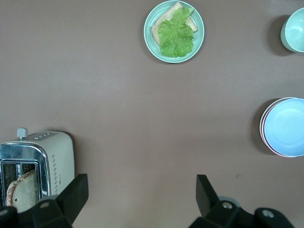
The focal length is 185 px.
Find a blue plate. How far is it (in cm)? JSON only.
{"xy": [285, 127], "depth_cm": 64.0}
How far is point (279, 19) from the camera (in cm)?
61.8
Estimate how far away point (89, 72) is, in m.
0.64
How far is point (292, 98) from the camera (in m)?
0.61
